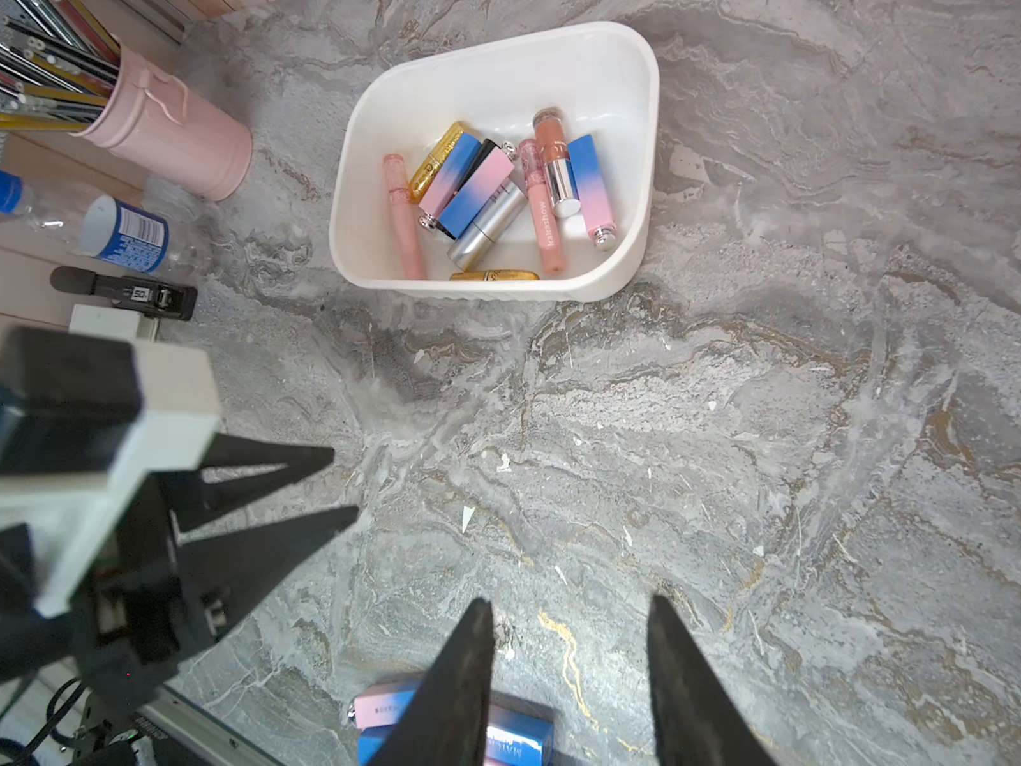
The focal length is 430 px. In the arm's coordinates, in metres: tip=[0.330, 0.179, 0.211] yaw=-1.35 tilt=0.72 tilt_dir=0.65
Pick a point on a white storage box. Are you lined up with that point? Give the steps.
White storage box: pixel (586, 67)
Spot straight below the gripper: (680, 518)
Gap right in the image ≈ -0.049 m
Gap up in the image ≈ 0.293 m
Image right, in the arm's axes = (cos(yaw), sin(yaw)) = (cos(-1.35), sin(-1.35)) = (0.219, -0.976)
Image up, in the arm's axes = (-sin(yaw), cos(yaw)) = (0.976, 0.219)
Move = gap right × image right + gap up × image up = -0.049 × (0.219, -0.976) + 0.293 × (0.976, 0.219) = (0.275, 0.112) m
Target = tip + move = (0.330, 0.179) + (0.275, 0.112) = (0.605, 0.291) m
Distance to move = √(0.275² + 0.112²) = 0.297 m
Lined up (within 0.02 m)? 0.297 ≥ 0.02, so no
